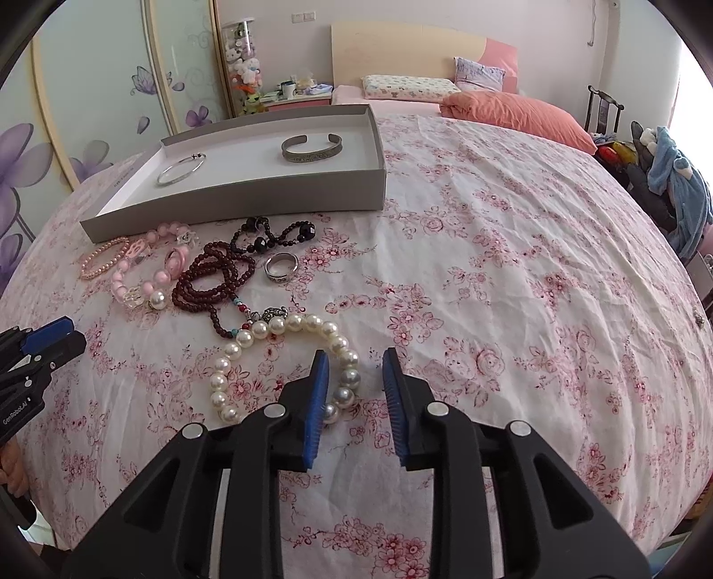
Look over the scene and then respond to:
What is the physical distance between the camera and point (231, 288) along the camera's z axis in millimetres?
153

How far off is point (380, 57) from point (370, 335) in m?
2.198

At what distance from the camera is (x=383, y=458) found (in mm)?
101

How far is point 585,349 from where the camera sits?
0.401 ft

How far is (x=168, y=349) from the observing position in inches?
5.22

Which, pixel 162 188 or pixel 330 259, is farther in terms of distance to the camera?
pixel 162 188

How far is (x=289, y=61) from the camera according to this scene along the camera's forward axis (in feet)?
4.997

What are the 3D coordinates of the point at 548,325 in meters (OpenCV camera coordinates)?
(0.115, 0.022, 0.134)

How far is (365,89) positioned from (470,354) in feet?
6.084

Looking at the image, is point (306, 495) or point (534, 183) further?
point (534, 183)

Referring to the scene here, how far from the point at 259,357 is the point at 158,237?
16.3cm

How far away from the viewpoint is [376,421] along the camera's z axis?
111 mm

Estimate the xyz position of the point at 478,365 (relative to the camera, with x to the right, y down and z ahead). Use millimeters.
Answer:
(61, 38, 124)

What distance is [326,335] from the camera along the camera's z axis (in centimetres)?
13.5

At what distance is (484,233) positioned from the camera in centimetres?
18.3

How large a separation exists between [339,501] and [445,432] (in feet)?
0.202

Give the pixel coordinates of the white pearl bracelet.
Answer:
(285, 356)

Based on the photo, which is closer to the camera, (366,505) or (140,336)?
(366,505)
